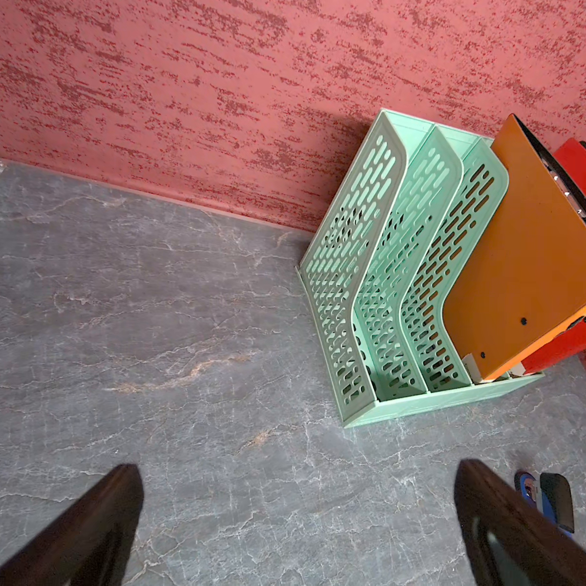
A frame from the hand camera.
Prompt: How far are you from the orange folder located at (x=547, y=265)? Measure from the fingertips.
Options: 369 millimetres | 694 millimetres
Response: 369 millimetres

